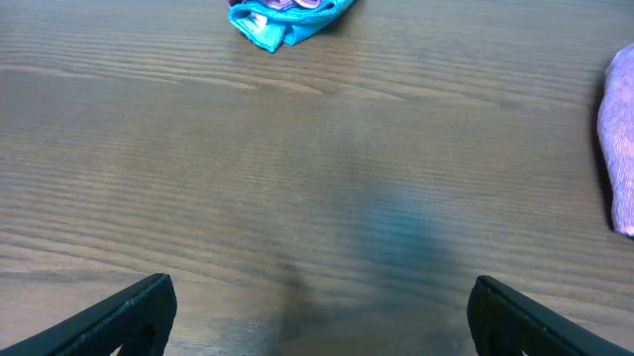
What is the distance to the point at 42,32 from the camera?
0.36 metres

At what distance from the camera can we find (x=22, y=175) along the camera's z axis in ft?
0.81

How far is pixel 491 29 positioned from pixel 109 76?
1.339ft

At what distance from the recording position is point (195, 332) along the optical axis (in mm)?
183

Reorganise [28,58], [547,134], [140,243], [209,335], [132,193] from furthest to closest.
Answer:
1. [28,58]
2. [547,134]
3. [132,193]
4. [140,243]
5. [209,335]

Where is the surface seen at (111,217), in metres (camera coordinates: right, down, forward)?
(-0.147, 0.027, 0.226)

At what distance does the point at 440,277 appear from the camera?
0.20 meters

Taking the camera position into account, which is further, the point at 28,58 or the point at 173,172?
the point at 28,58

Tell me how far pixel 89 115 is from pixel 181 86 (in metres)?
0.08

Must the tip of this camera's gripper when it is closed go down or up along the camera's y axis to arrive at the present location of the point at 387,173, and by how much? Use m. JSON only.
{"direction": "up", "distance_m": 0.038}

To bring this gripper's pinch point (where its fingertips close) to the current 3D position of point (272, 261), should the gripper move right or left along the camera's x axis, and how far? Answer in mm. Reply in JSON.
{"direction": "left", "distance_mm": 29}

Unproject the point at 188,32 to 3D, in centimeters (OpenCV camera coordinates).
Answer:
(-14.6, -16.5, 35.8)

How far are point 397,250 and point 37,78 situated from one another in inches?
14.79

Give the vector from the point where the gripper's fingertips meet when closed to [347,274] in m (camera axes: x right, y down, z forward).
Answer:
(0.019, 0.026, 0.106)

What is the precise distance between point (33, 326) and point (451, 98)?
1.133 ft

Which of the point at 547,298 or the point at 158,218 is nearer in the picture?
the point at 547,298

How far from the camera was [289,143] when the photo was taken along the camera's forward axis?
0.26 metres

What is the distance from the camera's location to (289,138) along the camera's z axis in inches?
10.47

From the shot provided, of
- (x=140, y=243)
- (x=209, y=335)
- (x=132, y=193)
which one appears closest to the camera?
(x=209, y=335)

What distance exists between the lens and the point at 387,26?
0.36 meters

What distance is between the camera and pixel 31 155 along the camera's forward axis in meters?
0.26

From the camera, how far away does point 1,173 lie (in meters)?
0.25

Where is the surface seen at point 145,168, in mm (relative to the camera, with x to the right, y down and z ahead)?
(-136, -8, 250)

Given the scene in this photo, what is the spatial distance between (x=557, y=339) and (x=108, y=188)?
0.893ft

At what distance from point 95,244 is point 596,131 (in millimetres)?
397

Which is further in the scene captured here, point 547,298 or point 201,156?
point 201,156

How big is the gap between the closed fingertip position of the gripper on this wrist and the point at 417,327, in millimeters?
117
